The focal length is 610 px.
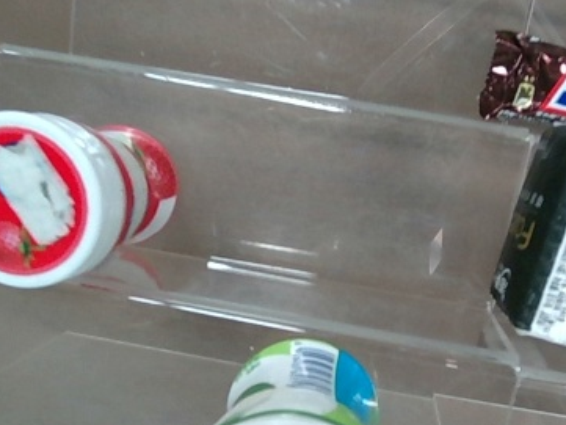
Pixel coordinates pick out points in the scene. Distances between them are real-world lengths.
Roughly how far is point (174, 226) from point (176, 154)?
42 mm

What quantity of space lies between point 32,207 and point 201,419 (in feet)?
0.33

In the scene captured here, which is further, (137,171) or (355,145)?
(355,145)

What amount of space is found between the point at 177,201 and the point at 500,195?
0.18 meters

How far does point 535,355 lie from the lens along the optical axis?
0.691 feet

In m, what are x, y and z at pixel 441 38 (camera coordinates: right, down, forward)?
(0.086, -0.094, 0.331)

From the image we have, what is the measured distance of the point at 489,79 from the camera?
30.0 cm

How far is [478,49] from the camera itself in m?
0.33

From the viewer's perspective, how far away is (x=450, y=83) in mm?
333

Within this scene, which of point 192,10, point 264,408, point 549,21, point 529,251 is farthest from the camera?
point 192,10

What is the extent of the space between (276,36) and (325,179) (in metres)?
0.08

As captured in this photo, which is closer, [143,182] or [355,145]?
[143,182]

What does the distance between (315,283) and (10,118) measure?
189 mm

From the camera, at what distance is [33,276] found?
0.634ft

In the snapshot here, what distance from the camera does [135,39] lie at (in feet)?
1.17

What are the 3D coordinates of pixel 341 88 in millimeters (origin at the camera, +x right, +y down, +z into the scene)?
(32, -68, 341)

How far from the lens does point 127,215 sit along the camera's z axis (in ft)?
0.70

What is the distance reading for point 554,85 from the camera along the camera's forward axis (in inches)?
11.15

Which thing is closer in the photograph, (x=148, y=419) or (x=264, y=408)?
(x=264, y=408)

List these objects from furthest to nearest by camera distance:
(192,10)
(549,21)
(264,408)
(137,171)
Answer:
1. (192,10)
2. (549,21)
3. (137,171)
4. (264,408)

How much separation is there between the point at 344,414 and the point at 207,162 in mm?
226

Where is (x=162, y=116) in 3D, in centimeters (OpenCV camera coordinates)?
(-6.8, -5.3, 35.5)

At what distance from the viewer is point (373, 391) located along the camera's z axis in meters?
0.19
